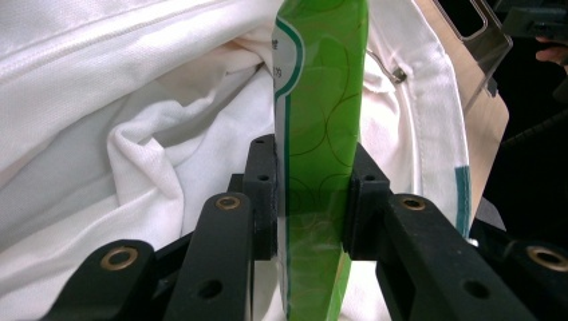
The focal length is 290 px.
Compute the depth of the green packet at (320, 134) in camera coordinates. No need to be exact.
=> 8 cm
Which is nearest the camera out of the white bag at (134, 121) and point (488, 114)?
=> the white bag at (134, 121)
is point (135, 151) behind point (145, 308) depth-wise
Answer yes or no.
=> yes
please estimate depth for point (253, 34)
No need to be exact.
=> 19 cm
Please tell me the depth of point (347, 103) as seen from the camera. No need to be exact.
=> 7 cm
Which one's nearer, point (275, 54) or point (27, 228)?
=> point (275, 54)
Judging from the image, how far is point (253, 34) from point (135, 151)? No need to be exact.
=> 10 cm
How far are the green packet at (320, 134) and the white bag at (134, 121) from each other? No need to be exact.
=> 11 cm
